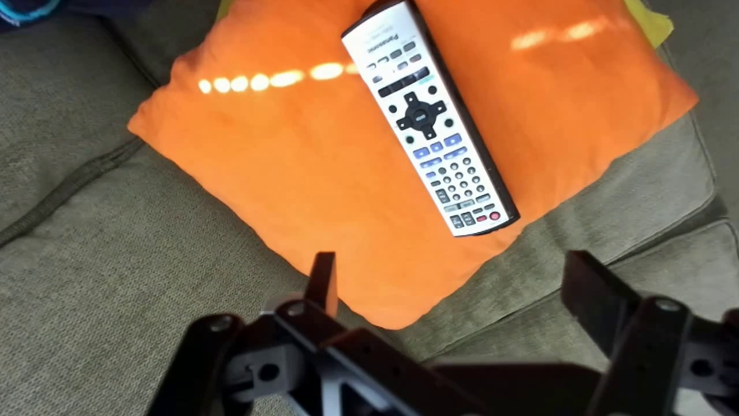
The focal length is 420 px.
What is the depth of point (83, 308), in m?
0.387
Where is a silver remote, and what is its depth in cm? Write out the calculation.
Location: (388, 42)
Edge pixels: (397, 136), (463, 103)
Apparent size = sqrt((463 - 397)**2 + (136 - 103)**2) = 74 px
Real size ~ 5.3 cm
Distance = focal length * real size / apparent size = 420 * 5.3 / 74 = 30.1 cm
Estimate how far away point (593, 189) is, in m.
0.585
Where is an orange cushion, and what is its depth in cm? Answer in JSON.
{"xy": [288, 149], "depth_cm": 36.5}
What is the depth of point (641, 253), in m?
0.644
